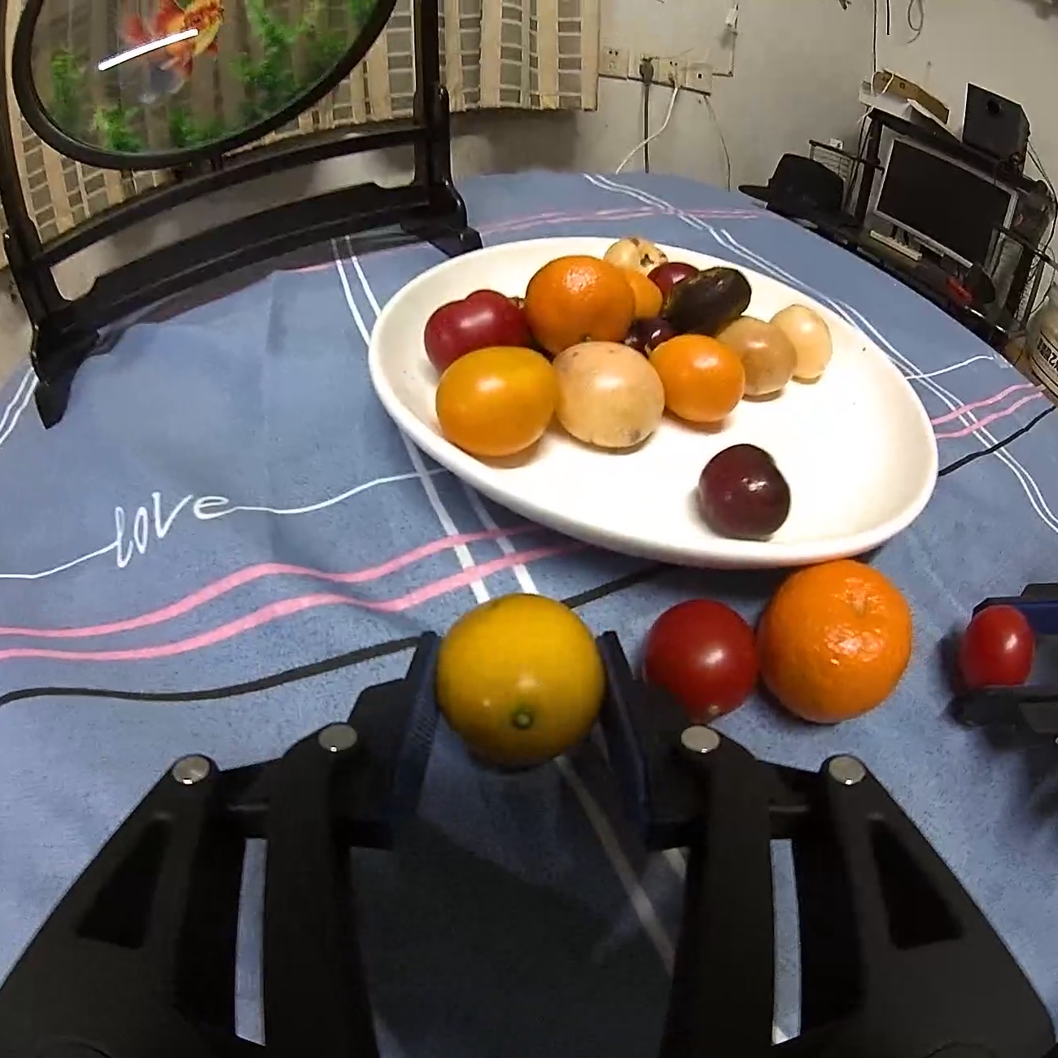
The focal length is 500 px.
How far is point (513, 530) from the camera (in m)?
0.16
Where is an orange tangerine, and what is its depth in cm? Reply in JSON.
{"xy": [833, 642], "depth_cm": 9.8}
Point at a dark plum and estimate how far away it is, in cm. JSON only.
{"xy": [743, 490], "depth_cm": 13.8}
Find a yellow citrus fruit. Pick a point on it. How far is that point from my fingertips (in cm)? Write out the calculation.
Where the fingertips would meet: at (515, 646), depth ≈ 13.1 cm
Yellow citrus fruit: at (518, 679), depth ≈ 9.1 cm
Forward = object depth - fingertip depth = 9.1 - 13.1 = -4.0 cm
Right of the fingertips ≈ 0.1 cm
Down from the fingertips ≈ -0.4 cm
Straight-line distance = √(forward² + right² + down²) = √((-4.0)² + 0.1² + (-0.4)²) = 4.0 cm
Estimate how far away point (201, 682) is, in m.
0.12
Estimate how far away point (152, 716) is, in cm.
11.0
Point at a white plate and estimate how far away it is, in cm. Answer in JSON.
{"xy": [867, 455], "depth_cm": 18.0}
